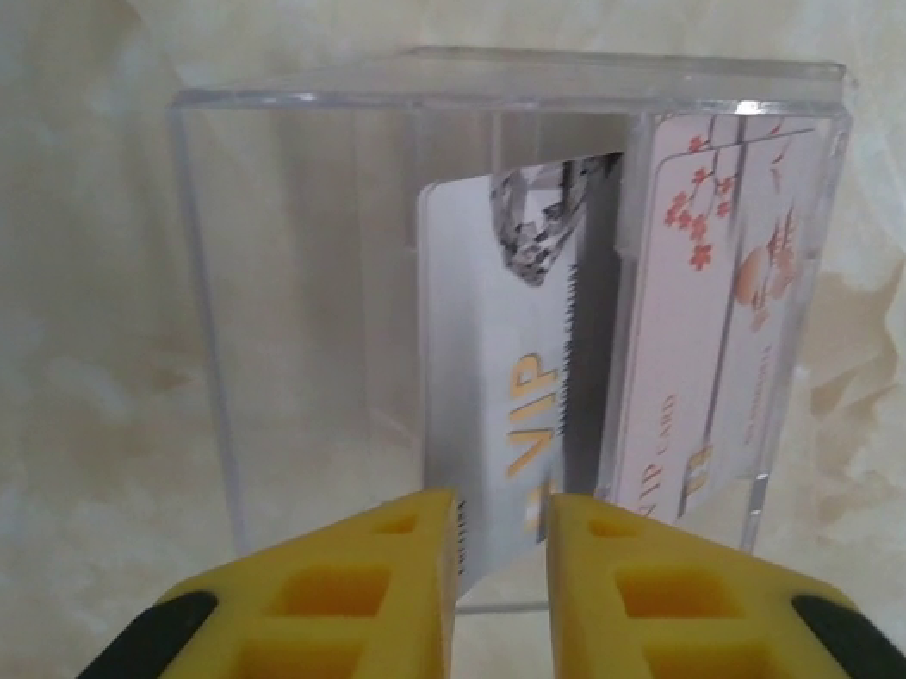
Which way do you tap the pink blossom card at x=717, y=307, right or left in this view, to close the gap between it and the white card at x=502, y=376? left
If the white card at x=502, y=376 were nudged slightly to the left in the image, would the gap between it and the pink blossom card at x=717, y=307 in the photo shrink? no
